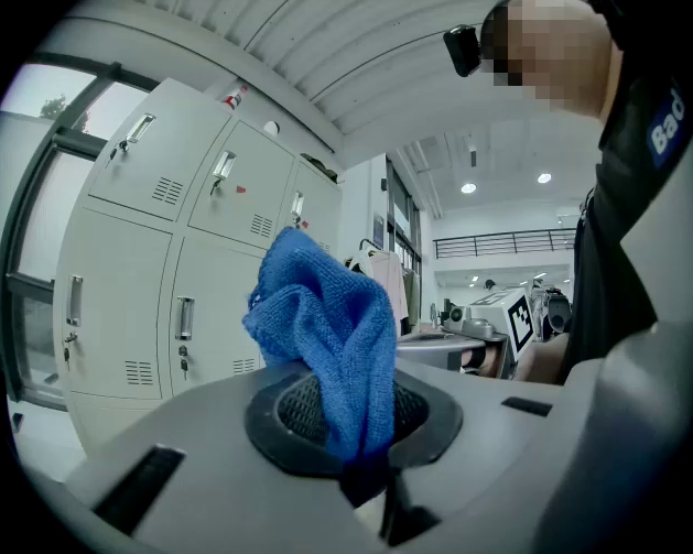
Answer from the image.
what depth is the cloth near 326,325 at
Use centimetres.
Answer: Approximately 8.7 centimeters
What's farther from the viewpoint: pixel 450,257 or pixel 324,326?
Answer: Pixel 450,257
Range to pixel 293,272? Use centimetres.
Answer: Approximately 9.2 centimeters
